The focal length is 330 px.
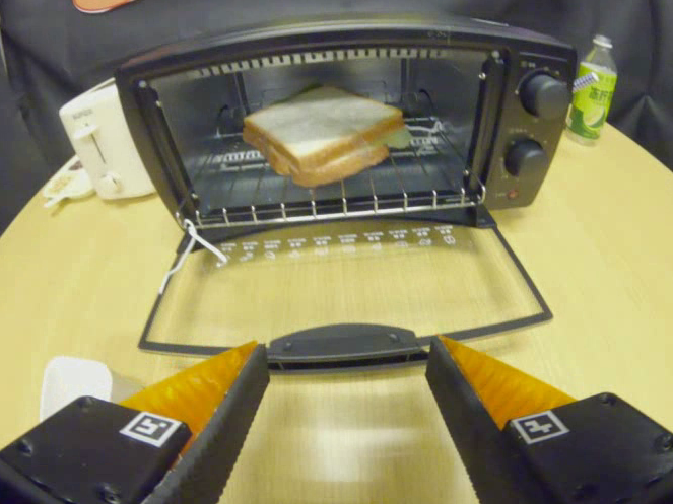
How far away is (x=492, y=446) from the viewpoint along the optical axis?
70mm

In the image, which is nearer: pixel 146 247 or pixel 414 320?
pixel 414 320

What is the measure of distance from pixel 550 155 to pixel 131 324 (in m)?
0.377

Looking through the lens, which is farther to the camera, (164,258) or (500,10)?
(500,10)

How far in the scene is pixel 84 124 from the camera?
259 mm

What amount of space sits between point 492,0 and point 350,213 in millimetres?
647

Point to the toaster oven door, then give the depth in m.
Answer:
(345, 290), 0.240 m

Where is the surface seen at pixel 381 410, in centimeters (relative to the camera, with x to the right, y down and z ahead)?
(2.5, 10.7, 17.3)

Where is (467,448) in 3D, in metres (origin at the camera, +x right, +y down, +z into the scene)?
(0.042, 0.077, 0.086)

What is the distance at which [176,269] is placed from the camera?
24.2cm

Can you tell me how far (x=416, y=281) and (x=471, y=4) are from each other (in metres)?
0.652

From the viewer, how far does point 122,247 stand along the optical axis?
0.295 m

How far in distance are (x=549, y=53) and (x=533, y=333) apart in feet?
0.725

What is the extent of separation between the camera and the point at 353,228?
286 millimetres

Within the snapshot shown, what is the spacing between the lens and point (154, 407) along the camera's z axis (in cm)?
8.8

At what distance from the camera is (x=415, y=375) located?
0.613 feet

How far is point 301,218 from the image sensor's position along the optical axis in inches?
10.63

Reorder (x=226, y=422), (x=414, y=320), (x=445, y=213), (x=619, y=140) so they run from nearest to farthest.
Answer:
1. (x=226, y=422)
2. (x=414, y=320)
3. (x=445, y=213)
4. (x=619, y=140)
